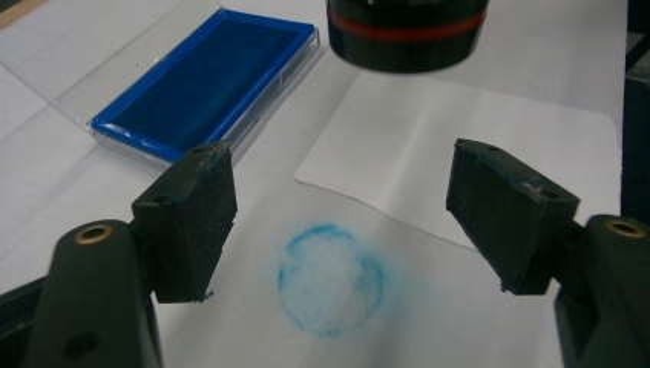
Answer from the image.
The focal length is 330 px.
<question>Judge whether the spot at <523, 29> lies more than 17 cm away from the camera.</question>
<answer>Yes.</answer>
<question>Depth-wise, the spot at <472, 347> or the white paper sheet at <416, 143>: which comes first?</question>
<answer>spot at <472, 347></answer>
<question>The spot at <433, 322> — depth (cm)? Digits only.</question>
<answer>13.0</answer>
